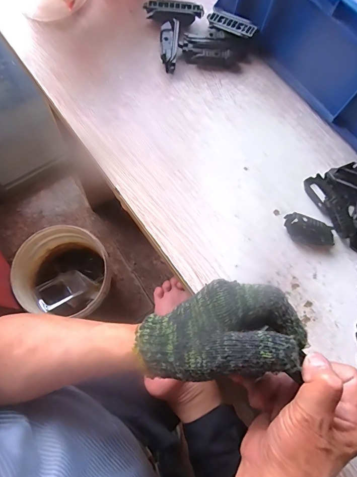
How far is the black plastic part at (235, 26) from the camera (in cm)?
42.4
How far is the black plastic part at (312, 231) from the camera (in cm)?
36.2
